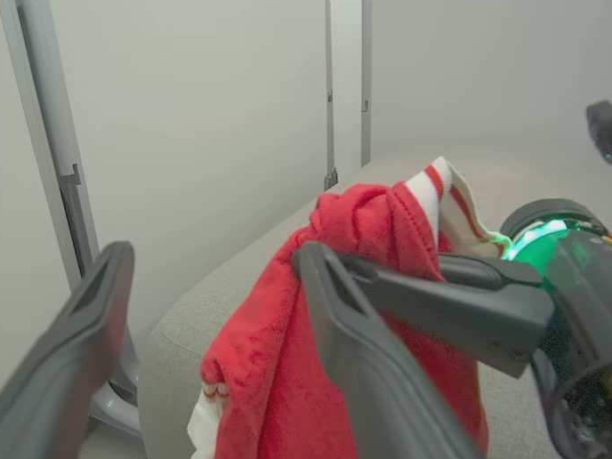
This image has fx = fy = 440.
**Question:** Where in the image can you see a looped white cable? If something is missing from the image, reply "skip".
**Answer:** skip

